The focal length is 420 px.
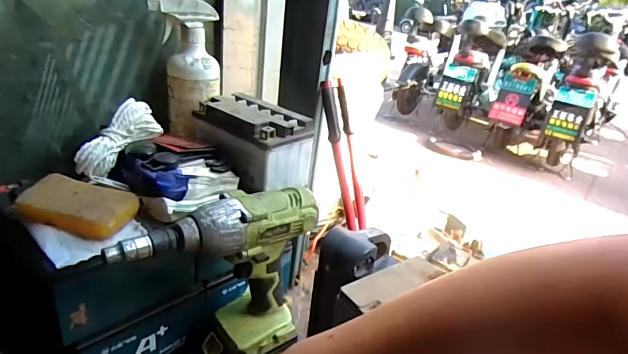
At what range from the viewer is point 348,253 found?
71.6 centimetres

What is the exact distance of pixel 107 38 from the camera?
0.545 m

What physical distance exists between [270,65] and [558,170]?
241.5 cm

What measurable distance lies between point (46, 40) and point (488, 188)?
1.863 m

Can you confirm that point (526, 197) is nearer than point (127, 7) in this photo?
No

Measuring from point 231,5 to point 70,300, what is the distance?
446 millimetres

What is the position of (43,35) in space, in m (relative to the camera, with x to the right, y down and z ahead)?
(-0.316, -0.166, 0.494)

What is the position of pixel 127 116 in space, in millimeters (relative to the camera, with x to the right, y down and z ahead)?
(-228, -74, 515)

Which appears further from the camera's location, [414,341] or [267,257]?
[267,257]

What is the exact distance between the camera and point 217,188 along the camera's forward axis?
1.636ft

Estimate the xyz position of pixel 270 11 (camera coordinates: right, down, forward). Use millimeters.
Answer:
(-75, -282, 722)

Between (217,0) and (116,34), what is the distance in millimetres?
147

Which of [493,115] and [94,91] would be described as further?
[493,115]

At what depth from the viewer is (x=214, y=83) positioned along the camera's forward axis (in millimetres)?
593

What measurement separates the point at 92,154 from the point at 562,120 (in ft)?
8.370

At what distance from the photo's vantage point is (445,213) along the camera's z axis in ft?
5.078

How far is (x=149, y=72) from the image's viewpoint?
59.6 centimetres

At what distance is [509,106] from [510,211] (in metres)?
1.016

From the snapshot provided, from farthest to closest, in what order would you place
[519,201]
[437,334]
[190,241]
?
[519,201], [190,241], [437,334]

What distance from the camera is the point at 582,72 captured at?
2284mm

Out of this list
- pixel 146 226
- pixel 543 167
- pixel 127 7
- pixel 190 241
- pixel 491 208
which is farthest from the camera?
pixel 543 167

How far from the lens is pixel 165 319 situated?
1.673 feet

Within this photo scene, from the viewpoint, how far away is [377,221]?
115.7 cm
